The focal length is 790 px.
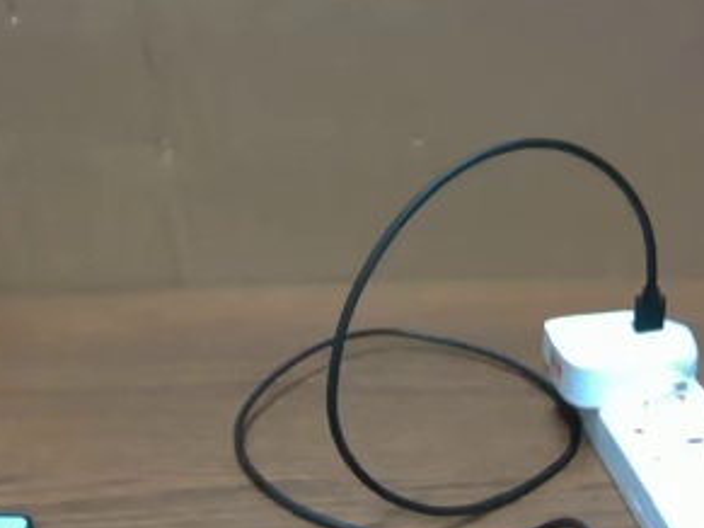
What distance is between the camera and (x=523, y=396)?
0.461 metres

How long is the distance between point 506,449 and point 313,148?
277mm

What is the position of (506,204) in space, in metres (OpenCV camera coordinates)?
(0.114, -0.043, 0.601)

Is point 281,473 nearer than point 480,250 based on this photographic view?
Yes

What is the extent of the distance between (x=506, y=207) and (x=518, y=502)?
10.90 inches

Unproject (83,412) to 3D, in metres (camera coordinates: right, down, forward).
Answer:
(-0.165, 0.091, 0.464)

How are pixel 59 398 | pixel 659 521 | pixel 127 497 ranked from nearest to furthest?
pixel 659 521, pixel 127 497, pixel 59 398

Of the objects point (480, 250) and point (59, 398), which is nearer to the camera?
point (59, 398)

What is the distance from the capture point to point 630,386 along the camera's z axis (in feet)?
1.304

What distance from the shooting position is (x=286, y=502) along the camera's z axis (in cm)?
38.0

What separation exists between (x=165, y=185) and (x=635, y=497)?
404 mm

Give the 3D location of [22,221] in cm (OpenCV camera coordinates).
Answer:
(-27.0, -3.5, 62.6)

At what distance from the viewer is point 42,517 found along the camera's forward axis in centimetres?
37.6

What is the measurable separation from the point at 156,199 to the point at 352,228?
0.510ft

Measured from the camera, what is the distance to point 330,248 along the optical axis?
2.036ft

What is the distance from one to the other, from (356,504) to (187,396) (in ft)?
0.492

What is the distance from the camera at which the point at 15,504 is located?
387 millimetres

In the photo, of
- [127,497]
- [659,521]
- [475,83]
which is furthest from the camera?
[475,83]

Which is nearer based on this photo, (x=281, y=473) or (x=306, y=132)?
(x=281, y=473)

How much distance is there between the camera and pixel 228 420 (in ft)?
1.484

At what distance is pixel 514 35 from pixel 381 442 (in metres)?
0.297

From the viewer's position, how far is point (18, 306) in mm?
615

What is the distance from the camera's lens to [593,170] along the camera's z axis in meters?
0.588
